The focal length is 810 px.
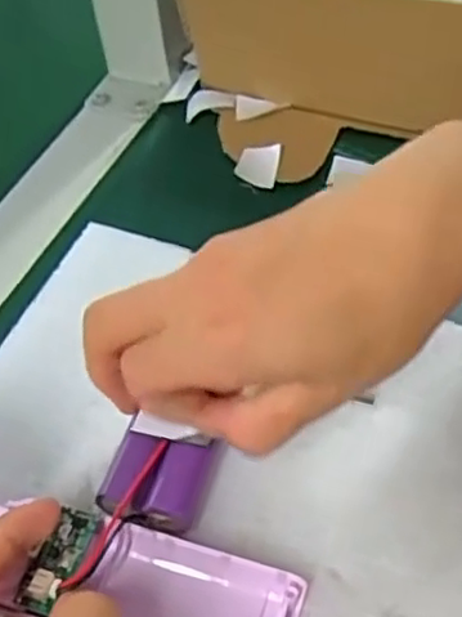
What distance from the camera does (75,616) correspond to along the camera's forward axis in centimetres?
21.7

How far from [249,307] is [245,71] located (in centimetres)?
23.7

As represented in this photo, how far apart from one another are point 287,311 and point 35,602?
0.122 metres

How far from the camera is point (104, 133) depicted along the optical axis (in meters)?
0.469

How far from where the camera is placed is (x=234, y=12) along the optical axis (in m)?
0.426

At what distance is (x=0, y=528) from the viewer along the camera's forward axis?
23.8 cm

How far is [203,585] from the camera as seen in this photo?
266 mm

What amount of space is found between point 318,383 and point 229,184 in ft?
0.607

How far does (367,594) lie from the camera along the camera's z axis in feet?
0.875

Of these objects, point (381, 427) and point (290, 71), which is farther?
point (290, 71)

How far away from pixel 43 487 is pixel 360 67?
255mm

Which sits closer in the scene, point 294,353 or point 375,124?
point 294,353

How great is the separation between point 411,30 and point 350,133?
0.066 metres

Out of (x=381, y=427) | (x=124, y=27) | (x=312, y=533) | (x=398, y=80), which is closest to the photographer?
(x=312, y=533)

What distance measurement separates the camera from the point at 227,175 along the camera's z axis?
42.1 cm

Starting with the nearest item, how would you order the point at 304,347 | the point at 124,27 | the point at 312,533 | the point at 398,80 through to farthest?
the point at 304,347 → the point at 312,533 → the point at 398,80 → the point at 124,27

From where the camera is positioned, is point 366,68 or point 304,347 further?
point 366,68

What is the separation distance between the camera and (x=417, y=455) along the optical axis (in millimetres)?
304

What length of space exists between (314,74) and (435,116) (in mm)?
65

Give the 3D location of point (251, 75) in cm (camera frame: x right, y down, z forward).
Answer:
(1.1, -12.1, 45.3)

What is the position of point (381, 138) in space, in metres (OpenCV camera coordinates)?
(0.079, -0.087, 0.444)

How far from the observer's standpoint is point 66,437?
0.319 m

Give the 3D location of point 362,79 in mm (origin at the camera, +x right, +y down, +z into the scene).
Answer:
(65, -111, 423)
